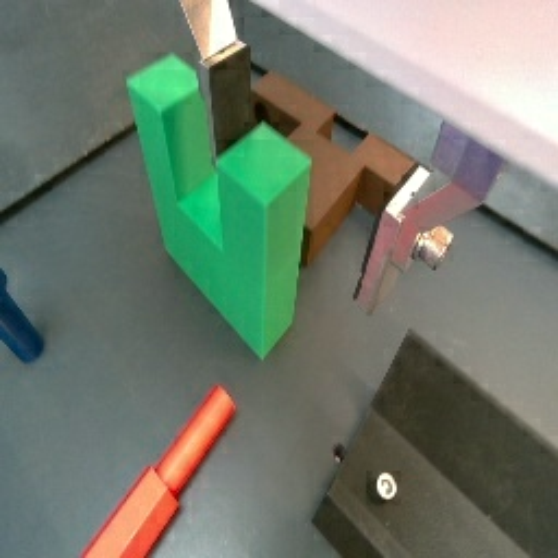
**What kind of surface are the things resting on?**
They are on a flat, dark grey surface.

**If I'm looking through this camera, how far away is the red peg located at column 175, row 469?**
0.167 metres.

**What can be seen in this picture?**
A metal-fingered gripper is at a green U-shaped block, with a brown block behind it, a red peg and a blue piece nearby, and a dark metal bracket at the lower right.

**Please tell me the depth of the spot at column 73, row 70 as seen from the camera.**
0.283 metres.

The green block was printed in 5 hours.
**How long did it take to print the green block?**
It took 5 hours to print.

